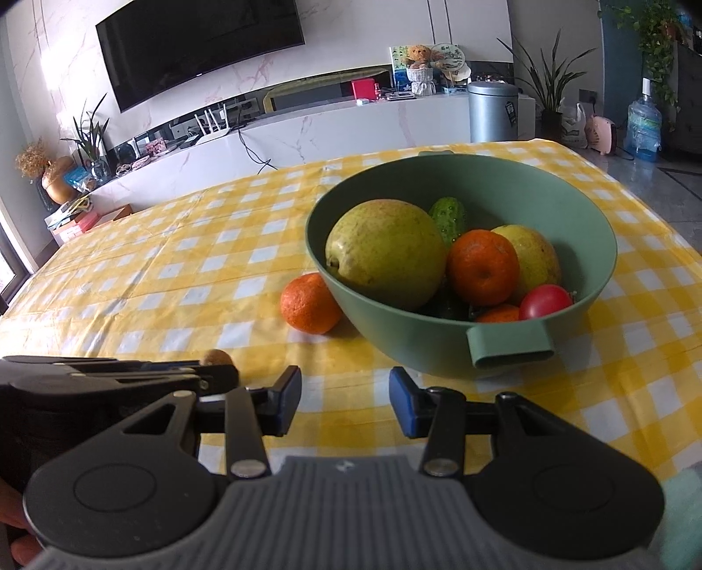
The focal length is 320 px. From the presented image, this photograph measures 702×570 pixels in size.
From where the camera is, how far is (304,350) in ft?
0.74

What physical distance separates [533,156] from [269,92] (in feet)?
5.46

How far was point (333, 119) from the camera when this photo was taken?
58.16 inches

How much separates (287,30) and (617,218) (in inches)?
67.32

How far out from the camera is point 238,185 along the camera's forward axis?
0.51m

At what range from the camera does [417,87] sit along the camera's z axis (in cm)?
146.3

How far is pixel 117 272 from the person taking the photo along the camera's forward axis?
1.265ft

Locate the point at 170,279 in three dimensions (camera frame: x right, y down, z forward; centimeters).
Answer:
(-19.9, -1.8, 33.6)

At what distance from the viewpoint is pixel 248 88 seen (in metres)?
1.54

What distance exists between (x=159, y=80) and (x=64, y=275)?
1593 millimetres

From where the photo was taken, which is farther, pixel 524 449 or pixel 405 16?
pixel 405 16

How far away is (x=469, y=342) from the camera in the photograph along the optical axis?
0.385 feet

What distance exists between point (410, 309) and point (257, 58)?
1888 millimetres

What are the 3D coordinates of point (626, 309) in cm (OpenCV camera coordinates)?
(22.2, 1.1, 18.9)

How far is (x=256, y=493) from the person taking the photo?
0.05 metres

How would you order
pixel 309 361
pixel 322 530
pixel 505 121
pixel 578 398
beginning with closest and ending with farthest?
pixel 322 530
pixel 578 398
pixel 309 361
pixel 505 121

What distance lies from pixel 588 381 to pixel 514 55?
2042 mm

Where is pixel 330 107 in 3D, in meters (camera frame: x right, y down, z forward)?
(-0.080, -0.985, 1.522)

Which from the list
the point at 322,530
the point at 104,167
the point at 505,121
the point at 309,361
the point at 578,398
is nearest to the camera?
the point at 322,530

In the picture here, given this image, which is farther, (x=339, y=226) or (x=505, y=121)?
(x=505, y=121)

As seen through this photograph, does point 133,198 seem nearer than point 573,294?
No

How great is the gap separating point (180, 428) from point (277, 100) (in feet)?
6.48

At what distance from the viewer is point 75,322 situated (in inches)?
12.39
